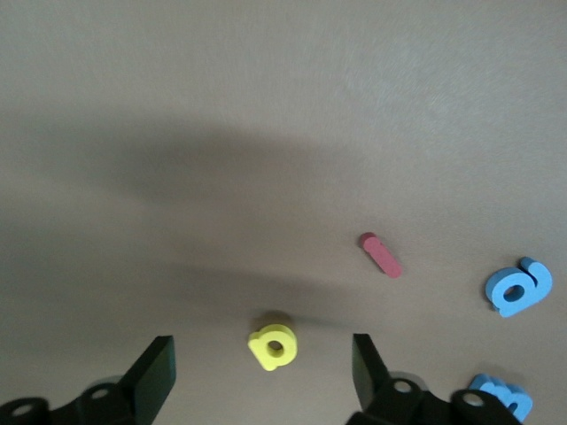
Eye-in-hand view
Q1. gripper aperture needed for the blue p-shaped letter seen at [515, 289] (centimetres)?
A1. 2 centimetres

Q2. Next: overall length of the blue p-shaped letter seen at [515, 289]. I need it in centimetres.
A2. 3 centimetres

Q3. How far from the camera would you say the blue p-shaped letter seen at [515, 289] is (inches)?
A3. 8 inches

